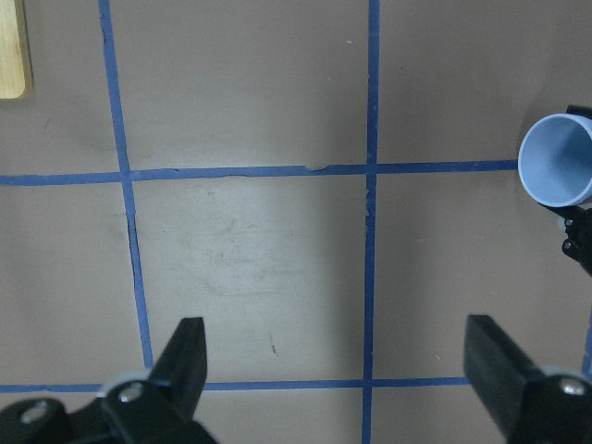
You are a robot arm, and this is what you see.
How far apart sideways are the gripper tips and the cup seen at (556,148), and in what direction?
0.210 m right.

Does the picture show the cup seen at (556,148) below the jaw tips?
No.

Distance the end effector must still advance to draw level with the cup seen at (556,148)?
Around 0.250 m.

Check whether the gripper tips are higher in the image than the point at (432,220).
No.

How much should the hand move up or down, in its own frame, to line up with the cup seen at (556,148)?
0.055 m up.

